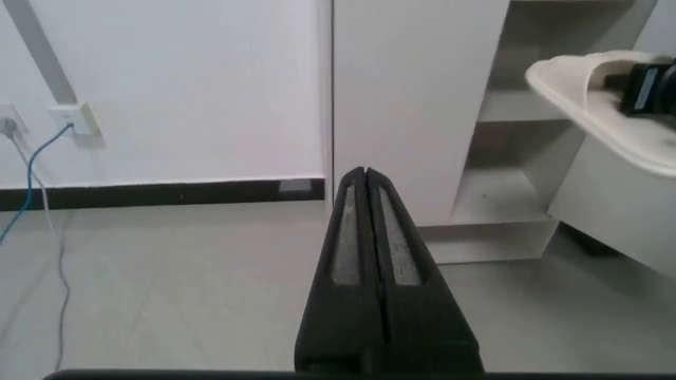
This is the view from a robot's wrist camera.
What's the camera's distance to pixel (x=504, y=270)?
Pixel (x=504, y=270) sits about 73 centimeters away.
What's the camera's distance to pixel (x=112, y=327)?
Pixel (x=112, y=327) sits about 62 centimeters away.
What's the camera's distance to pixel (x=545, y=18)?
Pixel (x=545, y=18) sits about 63 centimeters away.
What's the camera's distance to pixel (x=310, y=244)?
Pixel (x=310, y=244) sits about 76 centimeters away.
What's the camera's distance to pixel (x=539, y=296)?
Pixel (x=539, y=296) sits about 68 centimeters away.
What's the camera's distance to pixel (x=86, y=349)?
Pixel (x=86, y=349) sits about 59 centimeters away.
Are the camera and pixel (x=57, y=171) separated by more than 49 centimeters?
Yes.
